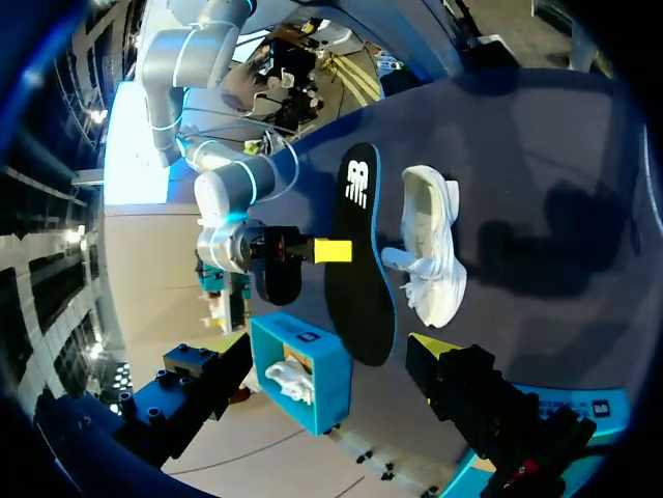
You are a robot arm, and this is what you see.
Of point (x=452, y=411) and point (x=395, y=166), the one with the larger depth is point (x=395, y=166).
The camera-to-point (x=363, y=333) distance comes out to 237 mm.
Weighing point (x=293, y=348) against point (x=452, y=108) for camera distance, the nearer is point (x=452, y=108).
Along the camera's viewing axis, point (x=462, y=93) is 305 mm out.
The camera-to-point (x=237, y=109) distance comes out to 1572 mm.
